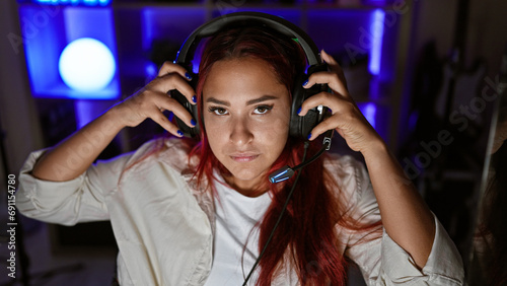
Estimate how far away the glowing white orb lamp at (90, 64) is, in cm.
196.5
